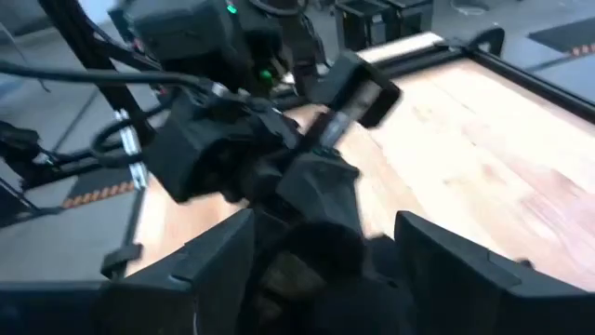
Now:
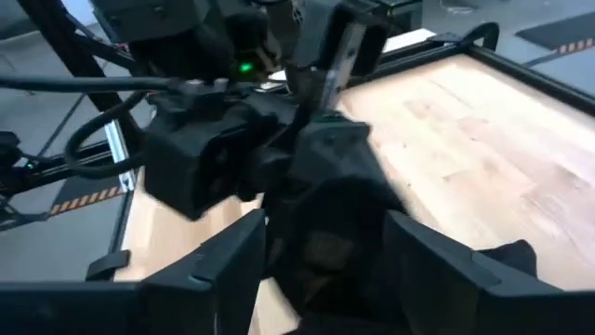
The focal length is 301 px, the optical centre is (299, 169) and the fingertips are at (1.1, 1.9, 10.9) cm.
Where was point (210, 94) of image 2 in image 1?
[231, 100]
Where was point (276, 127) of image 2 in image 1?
[279, 146]
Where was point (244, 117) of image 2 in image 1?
[253, 129]
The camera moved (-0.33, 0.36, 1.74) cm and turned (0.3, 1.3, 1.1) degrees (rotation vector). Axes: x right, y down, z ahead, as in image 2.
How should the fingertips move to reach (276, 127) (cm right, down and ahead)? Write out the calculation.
In image 1: (279, 146)
Lens distortion: small, but the shift is too small to rely on once the turn is undone
Depth ~ 16.3 cm
Right of the camera = (x - centre x) * depth / focal length = (276 - 299) * 16.3 / 301 = -1.2 cm
Down from the camera = (y - centre y) * depth / focal length = (127 - 169) * 16.3 / 301 = -2.3 cm
From the fingertips = (right, down, depth) - fingertips = (-1.2, -2.3, 16.3) - (1.1, 1.9, 10.9) = (-2.3, -4.2, 5.4) cm
Between the fingers? no
